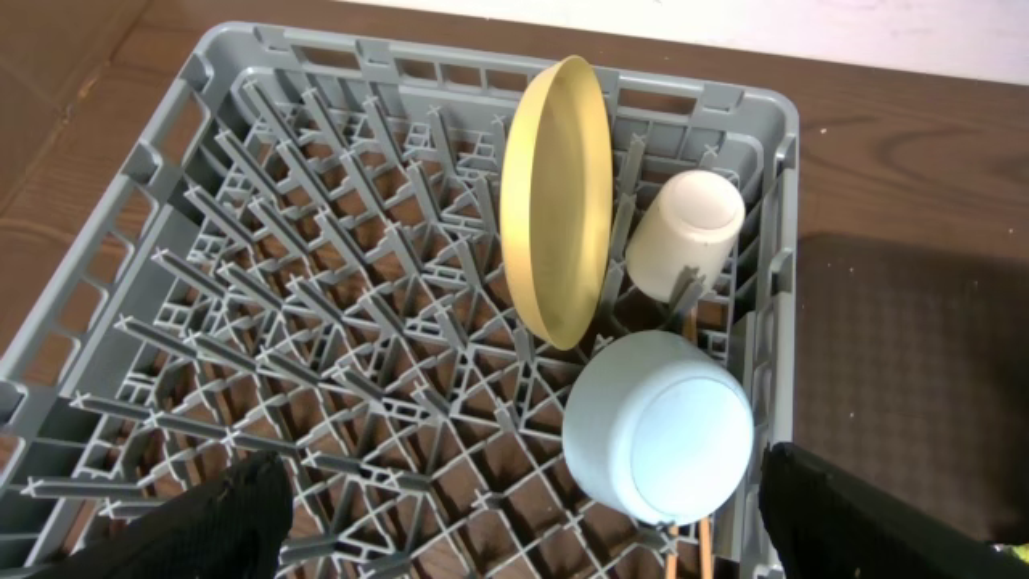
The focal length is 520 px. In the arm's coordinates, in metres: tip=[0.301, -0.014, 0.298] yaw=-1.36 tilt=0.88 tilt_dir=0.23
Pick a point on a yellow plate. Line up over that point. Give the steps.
Yellow plate: pixel (555, 185)
Where the gripper would land: (523, 510)
Offset right in the image ≈ 0.022 m
Offset up in the image ≈ 0.211 m
Image right, in the arm's axes = (cos(yaw), sin(yaw)) = (cos(-1.36), sin(-1.36)) = (0.209, -0.978)
Image up, in the arm's axes = (-sin(yaw), cos(yaw)) = (0.978, 0.209)
Move = offset right * image right + offset up * image up = 0.022 * (0.209, -0.978) + 0.211 * (0.978, 0.209) = (0.211, 0.023) m
Goal = tip + move = (0.301, -0.014) + (0.211, 0.023) = (0.512, 0.009) m
Length of the move = sqrt(0.211^2 + 0.023^2) = 0.212 m
Lined up already (within 0.02 m)? 0.212 >= 0.02, so no
